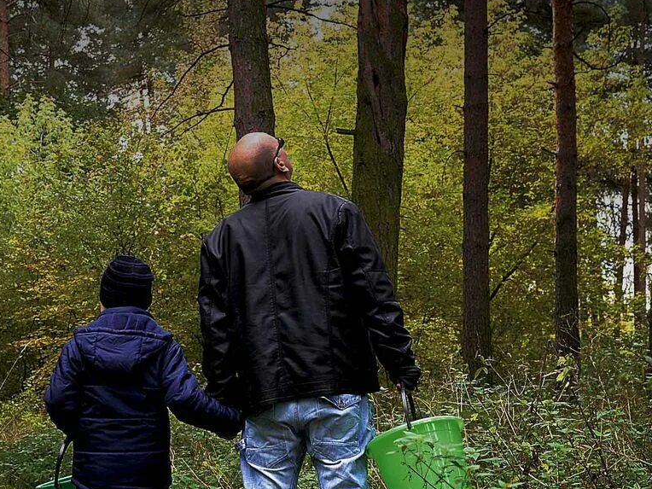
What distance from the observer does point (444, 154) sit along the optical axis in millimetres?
19636

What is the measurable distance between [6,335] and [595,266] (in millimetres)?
11106

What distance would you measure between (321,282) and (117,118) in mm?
10022

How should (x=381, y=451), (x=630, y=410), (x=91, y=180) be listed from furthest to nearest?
(x=91, y=180)
(x=630, y=410)
(x=381, y=451)

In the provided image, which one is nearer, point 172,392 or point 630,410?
point 172,392

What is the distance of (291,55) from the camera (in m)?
21.3

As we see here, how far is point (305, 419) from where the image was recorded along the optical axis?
4.12 metres

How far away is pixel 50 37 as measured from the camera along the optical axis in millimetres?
27297

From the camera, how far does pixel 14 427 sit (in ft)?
41.4

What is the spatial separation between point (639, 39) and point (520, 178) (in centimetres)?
1173

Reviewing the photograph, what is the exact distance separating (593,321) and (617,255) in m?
1.60

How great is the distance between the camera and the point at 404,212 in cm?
1870

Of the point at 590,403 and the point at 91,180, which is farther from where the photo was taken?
the point at 91,180

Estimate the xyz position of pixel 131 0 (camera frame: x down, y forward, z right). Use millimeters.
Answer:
(-7304, 29759, -5799)

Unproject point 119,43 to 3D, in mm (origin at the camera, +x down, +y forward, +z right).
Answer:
(-6542, 32380, -6691)

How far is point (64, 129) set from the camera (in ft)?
72.2

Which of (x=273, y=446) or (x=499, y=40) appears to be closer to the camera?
(x=273, y=446)

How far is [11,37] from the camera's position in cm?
2739

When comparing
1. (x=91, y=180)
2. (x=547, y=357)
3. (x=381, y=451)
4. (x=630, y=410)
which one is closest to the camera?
(x=381, y=451)

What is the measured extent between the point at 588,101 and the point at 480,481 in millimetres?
16434

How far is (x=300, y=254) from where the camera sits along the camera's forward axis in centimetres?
423

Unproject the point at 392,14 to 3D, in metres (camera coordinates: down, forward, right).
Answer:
(-1.71, 7.57, 0.49)

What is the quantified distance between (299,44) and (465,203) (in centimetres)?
1009
